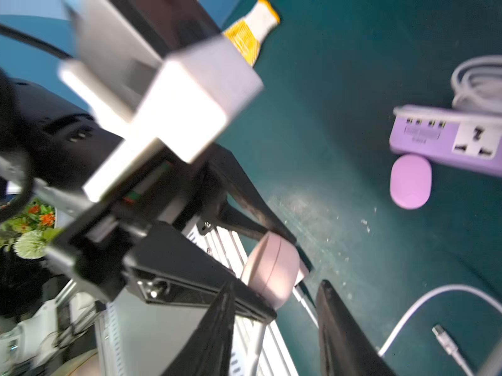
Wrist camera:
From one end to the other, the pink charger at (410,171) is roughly 61 millimeters.
